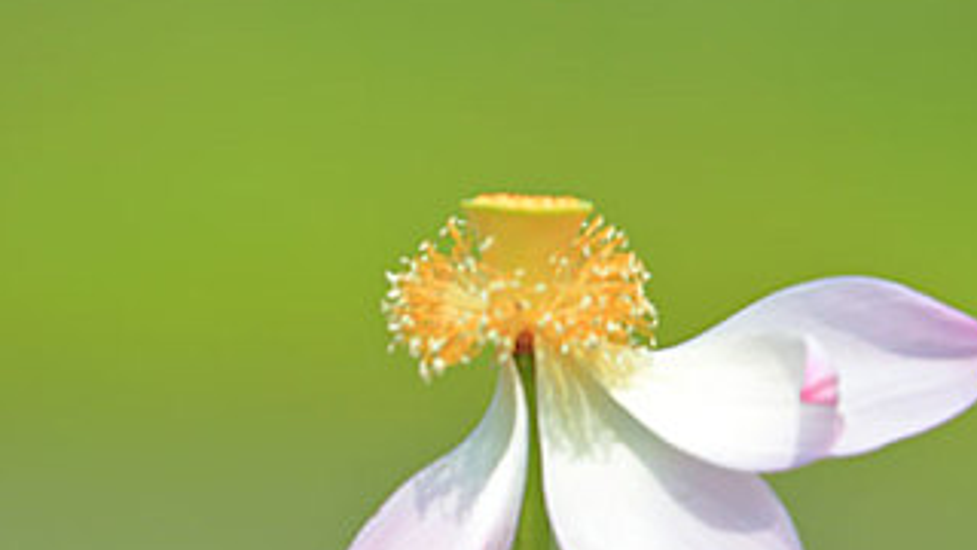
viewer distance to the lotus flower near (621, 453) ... 0.682 meters
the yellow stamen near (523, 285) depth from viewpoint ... 0.700 meters
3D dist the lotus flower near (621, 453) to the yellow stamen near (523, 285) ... 0.056 meters
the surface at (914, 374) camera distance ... 0.651 meters
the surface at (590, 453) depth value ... 0.680 meters
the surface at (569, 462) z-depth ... 0.672 meters
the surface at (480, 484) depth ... 0.663 meters
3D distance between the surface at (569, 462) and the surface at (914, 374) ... 0.092 meters
